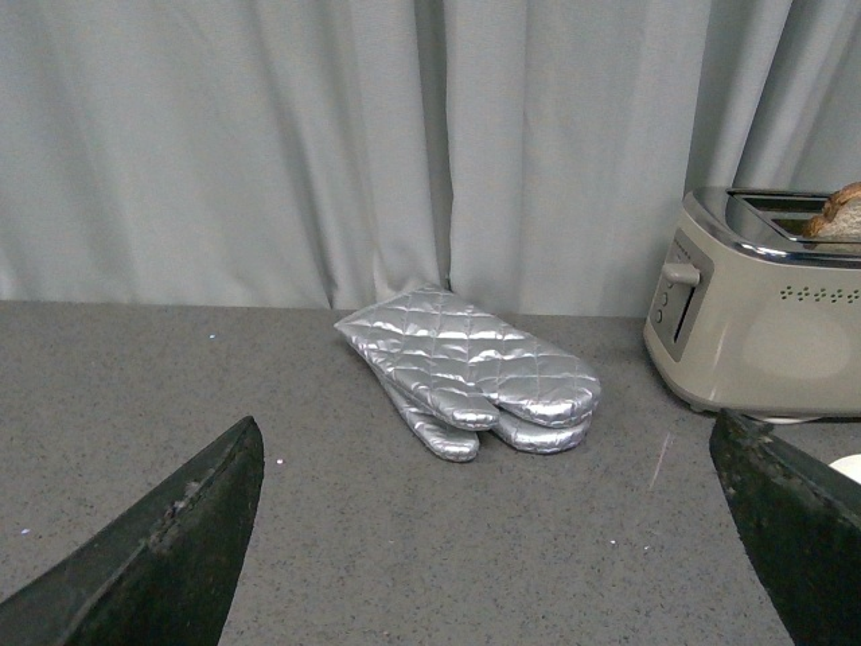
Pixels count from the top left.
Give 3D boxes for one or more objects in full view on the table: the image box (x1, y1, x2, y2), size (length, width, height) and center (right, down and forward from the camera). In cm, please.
1. silver oven mitt: [374, 373, 479, 462]; [12.4, 3.0, 2.0]; [-1.1, 9.3, 49.8] cm
2. silver oven mitt: [492, 412, 592, 455]; [8.5, 2.5, 2.2]; [10.1, 10.4, 48.6] cm

